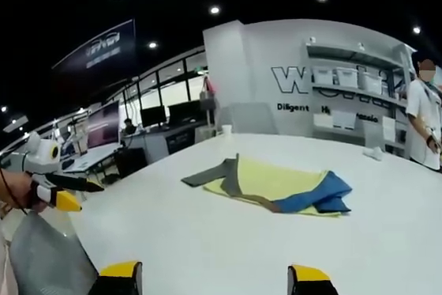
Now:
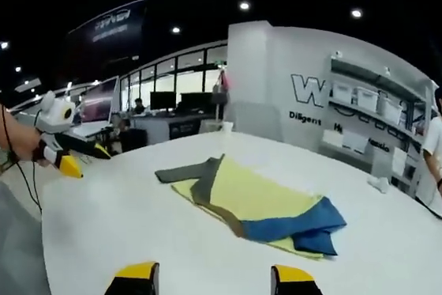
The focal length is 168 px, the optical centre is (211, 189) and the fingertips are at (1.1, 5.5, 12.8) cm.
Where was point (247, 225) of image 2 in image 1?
[278, 203]
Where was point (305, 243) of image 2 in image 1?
[325, 206]
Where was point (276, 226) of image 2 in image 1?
[299, 199]
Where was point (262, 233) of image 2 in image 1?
[291, 206]
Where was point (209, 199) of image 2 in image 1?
[241, 191]
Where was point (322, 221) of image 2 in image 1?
[332, 189]
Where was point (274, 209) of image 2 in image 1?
[294, 188]
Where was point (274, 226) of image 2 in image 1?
[298, 200]
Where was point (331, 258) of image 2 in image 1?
[347, 213]
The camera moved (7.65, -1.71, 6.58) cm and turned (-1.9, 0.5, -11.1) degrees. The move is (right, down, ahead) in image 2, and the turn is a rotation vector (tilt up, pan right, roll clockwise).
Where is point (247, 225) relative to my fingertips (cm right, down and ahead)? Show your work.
In image 1: (278, 203)
Lens distortion: too large to triangulate
Depth ≈ 29.6 cm
Right of the camera ≈ 6.5 cm
Down from the camera ≈ 6.6 cm
From the fingertips = (right, down, depth) − fingertips = (6.5, 6.6, 29.6) − (1.1, 5.5, 12.8) = (5.4, 1.1, 16.8) cm
Between the fingers? no
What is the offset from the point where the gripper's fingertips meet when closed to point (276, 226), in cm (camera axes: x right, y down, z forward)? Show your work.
In image 1: (299, 199)
Lens distortion: too large to triangulate
Depth ≈ 28.9 cm
Right of the camera ≈ 11.9 cm
Down from the camera ≈ 6.7 cm
From the fingertips = (right, down, depth) − fingertips = (11.9, 6.7, 28.9) − (1.1, 5.5, 12.8) = (10.8, 1.2, 16.1) cm
Between the fingers? no
